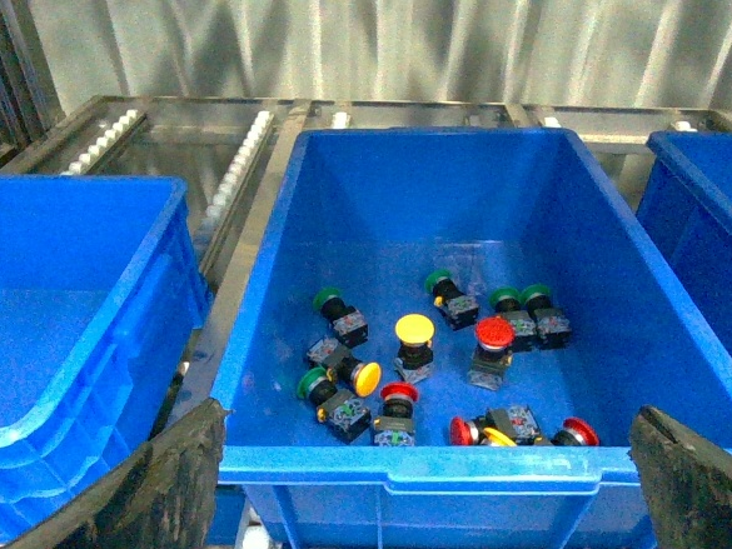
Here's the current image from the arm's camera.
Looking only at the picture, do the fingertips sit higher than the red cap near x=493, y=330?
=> No.
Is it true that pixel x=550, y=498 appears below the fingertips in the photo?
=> Yes.
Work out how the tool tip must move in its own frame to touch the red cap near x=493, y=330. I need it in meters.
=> The fingertips will meet the red cap near x=493, y=330 after a gripper-frame move of 0.11 meters to the right, 0.21 meters down and 0.36 meters forward.
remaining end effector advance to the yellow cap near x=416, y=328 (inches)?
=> That'd be 15 inches.
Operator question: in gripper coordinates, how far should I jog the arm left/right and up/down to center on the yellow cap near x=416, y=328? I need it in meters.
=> The gripper should go 0.03 meters to the right and 0.22 meters down.
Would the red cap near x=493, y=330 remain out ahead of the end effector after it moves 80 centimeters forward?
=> No.
